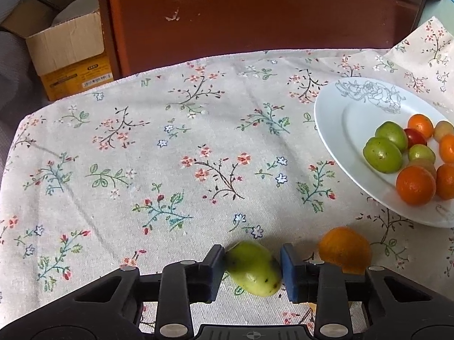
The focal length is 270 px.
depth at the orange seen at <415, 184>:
18 centimetres
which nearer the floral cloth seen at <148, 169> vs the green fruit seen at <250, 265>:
The green fruit
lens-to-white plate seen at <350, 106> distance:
27 centimetres
